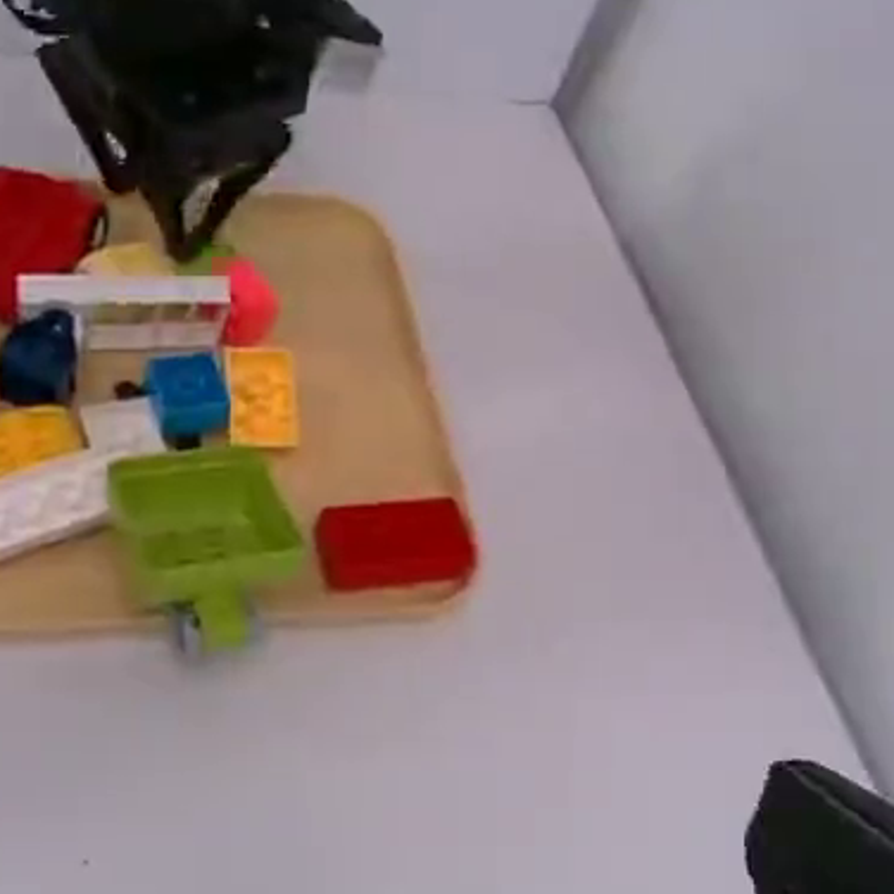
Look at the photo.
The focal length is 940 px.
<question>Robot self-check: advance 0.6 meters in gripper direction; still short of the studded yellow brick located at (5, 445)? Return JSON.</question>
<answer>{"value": false}</answer>
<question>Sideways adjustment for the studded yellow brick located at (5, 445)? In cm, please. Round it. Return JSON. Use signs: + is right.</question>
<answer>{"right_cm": -13}</answer>
